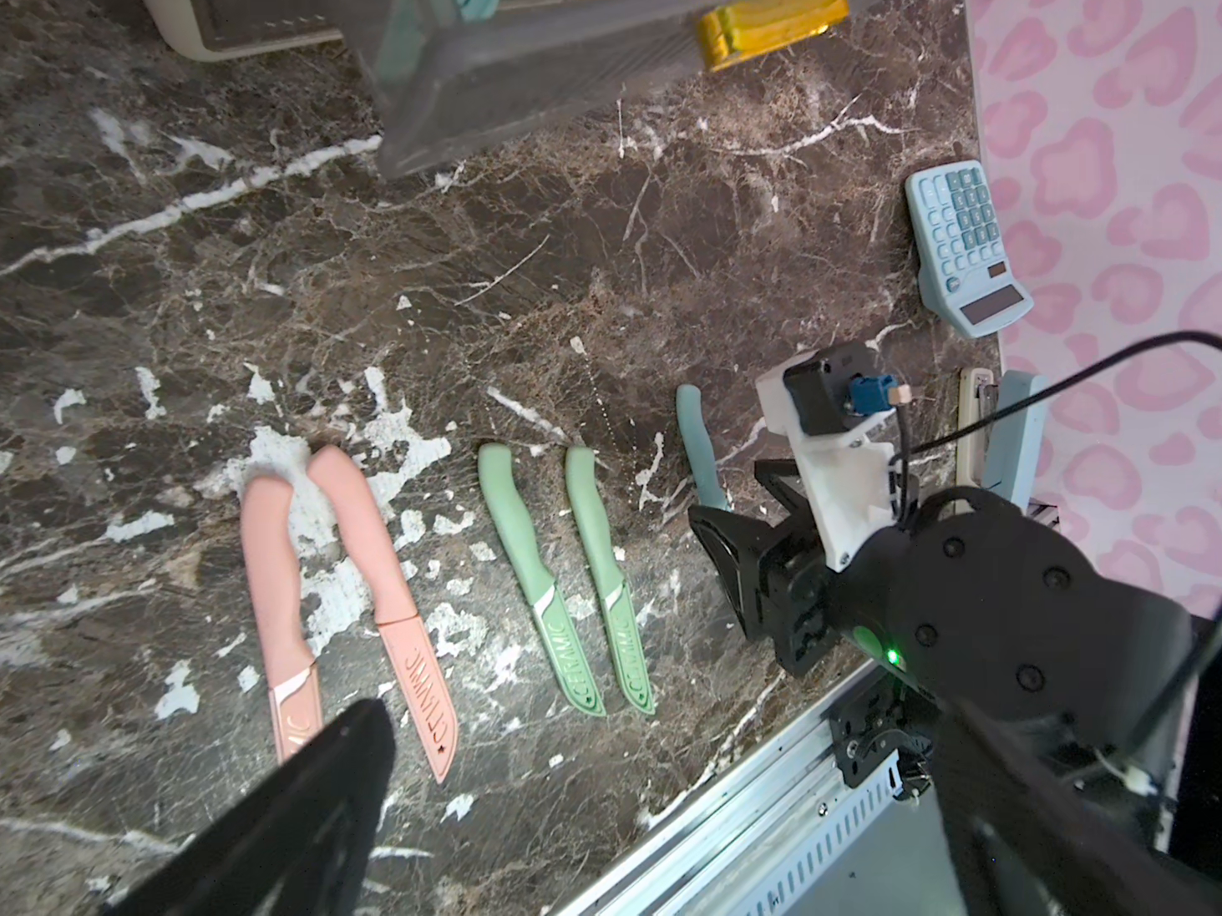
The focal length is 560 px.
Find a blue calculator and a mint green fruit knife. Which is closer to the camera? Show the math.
Blue calculator: at (971, 291), depth: about 51.0 cm
Mint green fruit knife: at (625, 646), depth: about 34.7 cm
Comparison: 34.7 < 51.0
Answer: mint green fruit knife
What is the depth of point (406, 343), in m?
0.280
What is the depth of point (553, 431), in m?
0.323
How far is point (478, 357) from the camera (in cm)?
29.9
